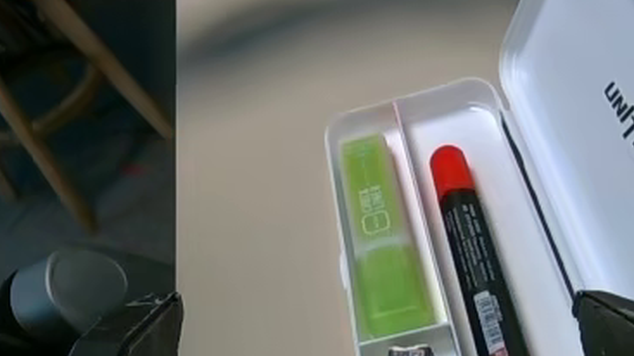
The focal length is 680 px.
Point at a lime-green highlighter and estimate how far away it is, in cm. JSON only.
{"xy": [389, 279], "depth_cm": 27.6}
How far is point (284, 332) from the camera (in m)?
0.288
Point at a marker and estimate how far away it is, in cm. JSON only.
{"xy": [493, 317], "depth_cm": 24.8}
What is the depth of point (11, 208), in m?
1.688
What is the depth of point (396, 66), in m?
0.369
